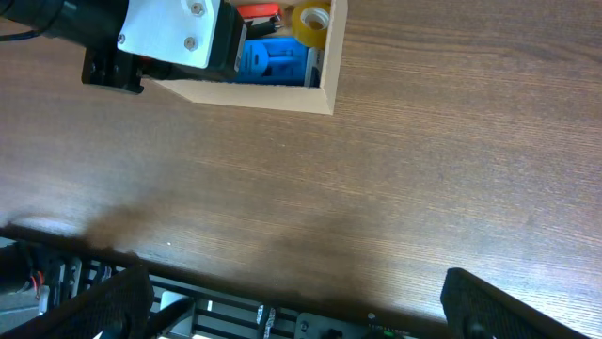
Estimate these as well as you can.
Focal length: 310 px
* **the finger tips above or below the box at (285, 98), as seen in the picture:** Below.
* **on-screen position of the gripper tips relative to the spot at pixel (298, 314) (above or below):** Above.
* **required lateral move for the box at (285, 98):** Left.
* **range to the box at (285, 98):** 325 mm.
